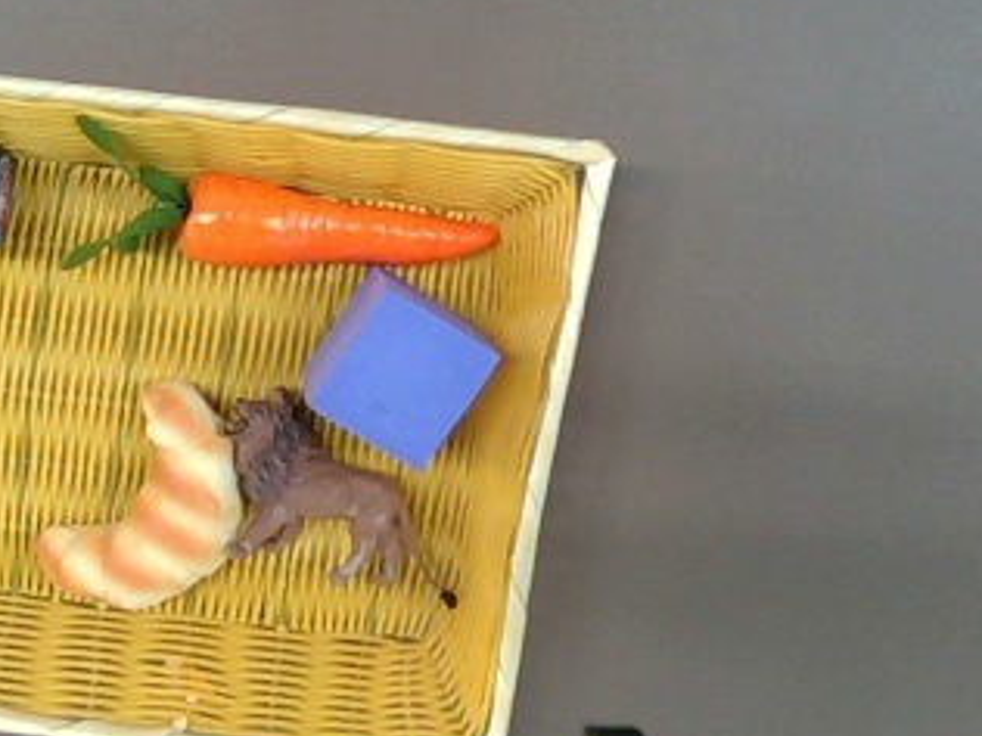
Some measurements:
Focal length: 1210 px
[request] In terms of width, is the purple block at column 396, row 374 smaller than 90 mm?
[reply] Yes.
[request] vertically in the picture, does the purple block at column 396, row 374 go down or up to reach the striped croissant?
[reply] down
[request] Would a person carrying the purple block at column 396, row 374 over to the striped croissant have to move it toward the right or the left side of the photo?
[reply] left
